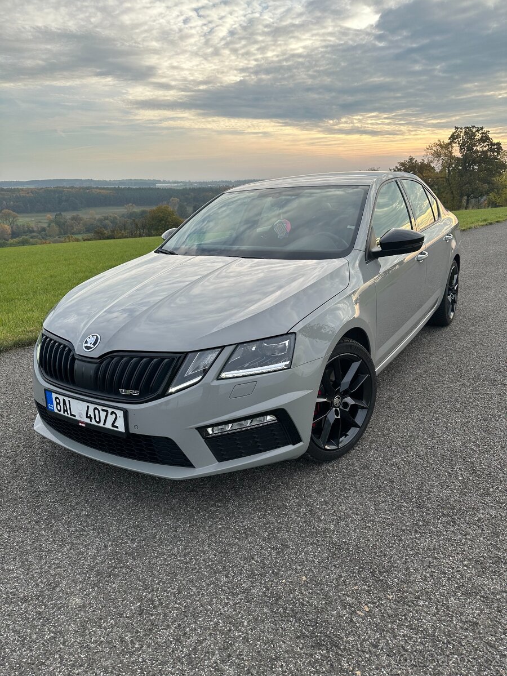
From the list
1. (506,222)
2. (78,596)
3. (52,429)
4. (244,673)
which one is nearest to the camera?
(244,673)

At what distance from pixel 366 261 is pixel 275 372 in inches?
48.1

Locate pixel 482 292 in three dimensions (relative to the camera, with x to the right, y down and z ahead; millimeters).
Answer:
(3234, -648, 6910)

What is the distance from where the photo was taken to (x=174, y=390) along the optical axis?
7.32ft

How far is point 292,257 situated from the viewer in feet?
10.3

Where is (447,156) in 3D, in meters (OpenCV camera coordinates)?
(24.22, -22.67, 61.25)

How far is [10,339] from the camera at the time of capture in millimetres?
5500

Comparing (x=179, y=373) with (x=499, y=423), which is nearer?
(x=179, y=373)

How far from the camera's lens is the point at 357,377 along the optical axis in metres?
2.95

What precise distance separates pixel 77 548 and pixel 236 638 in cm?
91

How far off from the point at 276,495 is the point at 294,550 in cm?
42

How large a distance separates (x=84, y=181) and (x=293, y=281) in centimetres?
6940

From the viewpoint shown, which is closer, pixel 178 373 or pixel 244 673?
pixel 244 673

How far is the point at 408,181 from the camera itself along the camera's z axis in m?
4.43

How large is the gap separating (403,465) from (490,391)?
1.36 metres

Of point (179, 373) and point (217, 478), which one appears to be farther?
point (217, 478)

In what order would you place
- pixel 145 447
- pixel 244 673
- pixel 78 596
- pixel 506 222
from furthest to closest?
pixel 506 222 → pixel 145 447 → pixel 78 596 → pixel 244 673

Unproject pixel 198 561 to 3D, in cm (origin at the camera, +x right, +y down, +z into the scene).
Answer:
(-24, 98, 214)

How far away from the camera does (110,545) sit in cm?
226

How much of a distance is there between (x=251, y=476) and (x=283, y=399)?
649 millimetres

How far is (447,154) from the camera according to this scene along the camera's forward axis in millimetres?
61250

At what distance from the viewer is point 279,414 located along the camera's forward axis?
235cm

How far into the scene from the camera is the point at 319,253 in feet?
10.3
